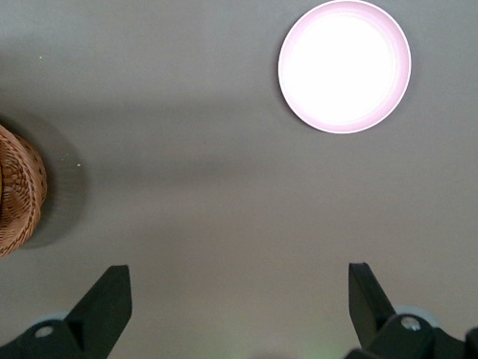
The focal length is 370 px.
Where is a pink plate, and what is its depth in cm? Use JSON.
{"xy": [344, 65], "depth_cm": 56.6}
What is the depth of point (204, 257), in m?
0.645
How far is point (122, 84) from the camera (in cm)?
58.6
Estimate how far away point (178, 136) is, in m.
0.602
